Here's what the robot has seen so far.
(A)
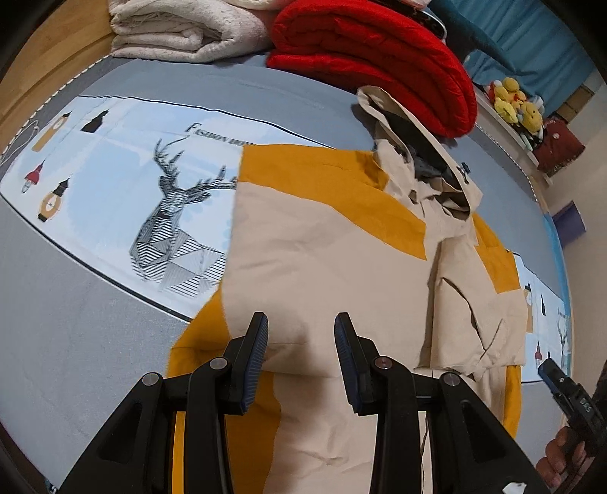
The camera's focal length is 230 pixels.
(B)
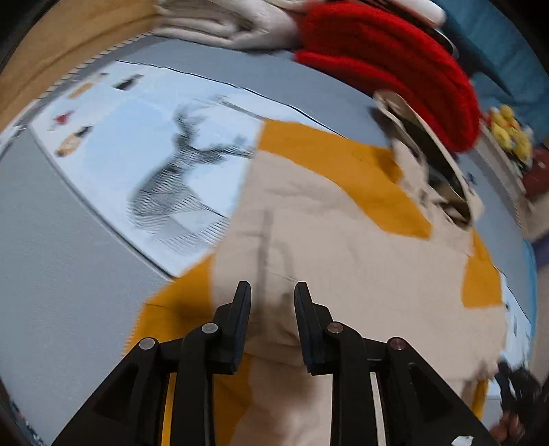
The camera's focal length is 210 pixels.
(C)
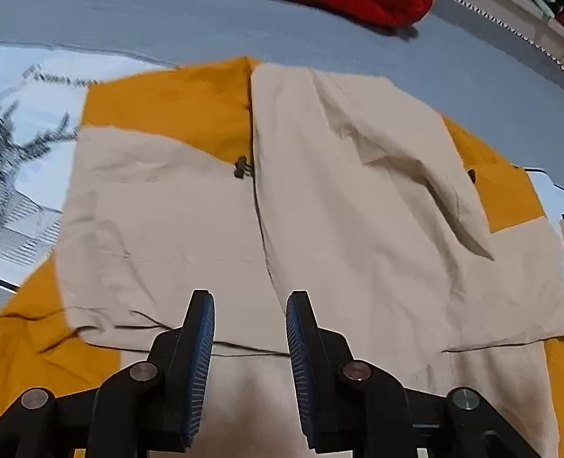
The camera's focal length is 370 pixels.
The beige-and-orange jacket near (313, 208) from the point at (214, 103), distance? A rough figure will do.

The distance from the beige-and-orange jacket near (313, 208) to the point at (214, 103) is 15 cm.

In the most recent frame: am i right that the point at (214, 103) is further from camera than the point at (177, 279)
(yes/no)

Yes.

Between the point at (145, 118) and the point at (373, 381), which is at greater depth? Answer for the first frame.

Between the point at (145, 118) and the point at (373, 381), the one lying at greater depth is the point at (145, 118).

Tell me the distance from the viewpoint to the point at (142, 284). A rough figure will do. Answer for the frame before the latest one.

The depth of the point at (142, 284) is 16 cm.

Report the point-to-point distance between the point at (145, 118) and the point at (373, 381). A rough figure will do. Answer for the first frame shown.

Measured in 3D, the distance from the point at (145, 118) to the point at (373, 381) is 48 cm.

